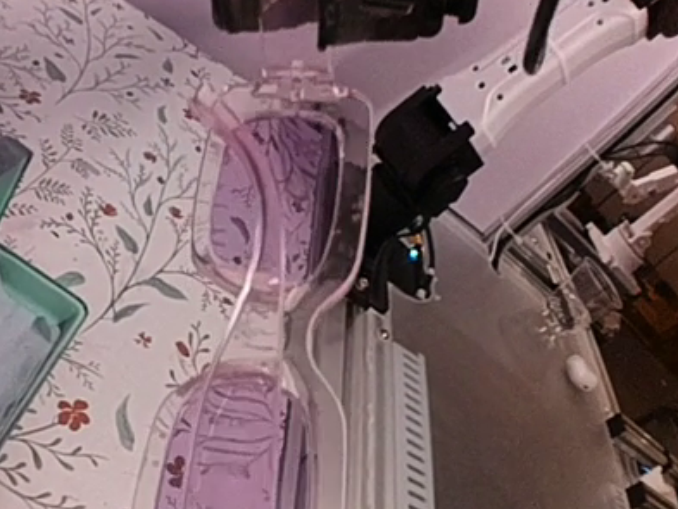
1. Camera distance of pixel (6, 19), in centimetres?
41.8
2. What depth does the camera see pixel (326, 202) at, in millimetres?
145
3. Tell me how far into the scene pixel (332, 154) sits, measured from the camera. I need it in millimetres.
149
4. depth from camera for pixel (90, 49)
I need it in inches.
18.7
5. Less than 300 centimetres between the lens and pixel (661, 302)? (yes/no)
No
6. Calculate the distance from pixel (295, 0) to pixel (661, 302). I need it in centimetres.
527.7
